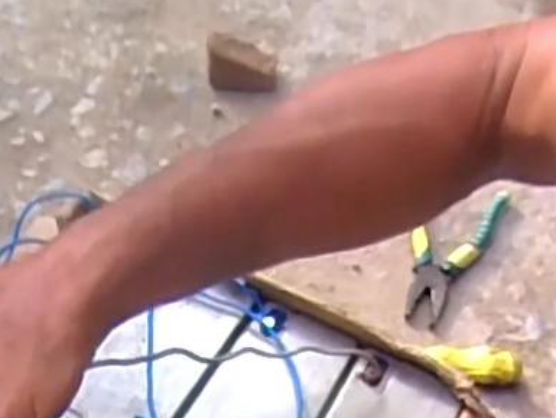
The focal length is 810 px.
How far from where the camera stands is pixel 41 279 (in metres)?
0.299

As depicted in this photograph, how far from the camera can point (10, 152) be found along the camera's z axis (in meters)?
0.939

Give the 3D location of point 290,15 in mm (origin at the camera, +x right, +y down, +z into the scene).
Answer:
(18, -269, 1121)

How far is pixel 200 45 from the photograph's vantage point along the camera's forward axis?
109.0 cm

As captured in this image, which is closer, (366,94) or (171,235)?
(171,235)

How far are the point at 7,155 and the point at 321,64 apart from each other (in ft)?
1.348

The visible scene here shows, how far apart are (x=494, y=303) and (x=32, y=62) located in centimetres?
65.0

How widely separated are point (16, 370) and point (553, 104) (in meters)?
0.243

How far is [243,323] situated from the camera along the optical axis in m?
0.578

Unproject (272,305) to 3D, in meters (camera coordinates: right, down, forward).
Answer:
(-0.004, 0.069, 0.579)

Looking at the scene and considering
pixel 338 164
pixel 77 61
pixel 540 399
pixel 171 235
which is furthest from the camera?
pixel 77 61

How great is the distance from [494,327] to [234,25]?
21.47 inches

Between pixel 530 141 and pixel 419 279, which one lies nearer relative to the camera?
pixel 530 141

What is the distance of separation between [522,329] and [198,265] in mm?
530

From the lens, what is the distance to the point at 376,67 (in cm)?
39.4

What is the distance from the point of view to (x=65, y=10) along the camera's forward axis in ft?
3.793

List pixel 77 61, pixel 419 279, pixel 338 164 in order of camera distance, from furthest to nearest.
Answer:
pixel 77 61, pixel 419 279, pixel 338 164

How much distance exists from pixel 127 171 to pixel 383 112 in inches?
23.29

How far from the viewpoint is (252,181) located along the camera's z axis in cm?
35.4

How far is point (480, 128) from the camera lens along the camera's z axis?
37.8 centimetres

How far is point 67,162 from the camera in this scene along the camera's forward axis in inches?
36.20

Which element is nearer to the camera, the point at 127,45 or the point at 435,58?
the point at 435,58

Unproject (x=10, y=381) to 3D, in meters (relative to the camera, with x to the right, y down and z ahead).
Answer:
(-0.092, 0.059, 0.277)
